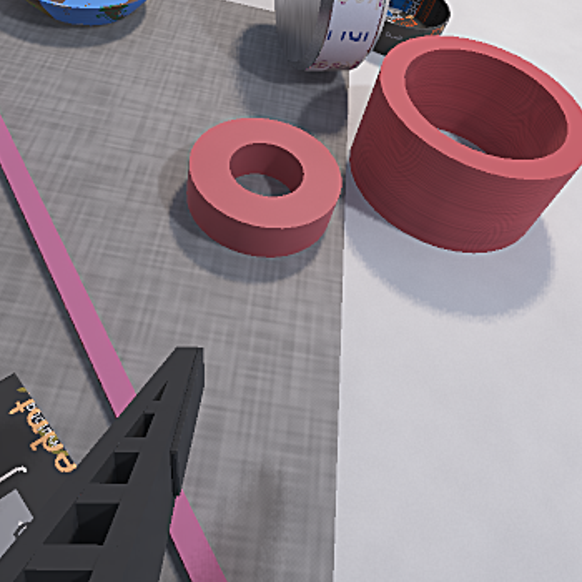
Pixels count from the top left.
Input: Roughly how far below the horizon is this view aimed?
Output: 54 deg.
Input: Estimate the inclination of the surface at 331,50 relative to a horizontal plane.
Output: 73 deg.
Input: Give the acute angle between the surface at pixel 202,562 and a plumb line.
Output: 90 deg.
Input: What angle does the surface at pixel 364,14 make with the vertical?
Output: 12 deg.
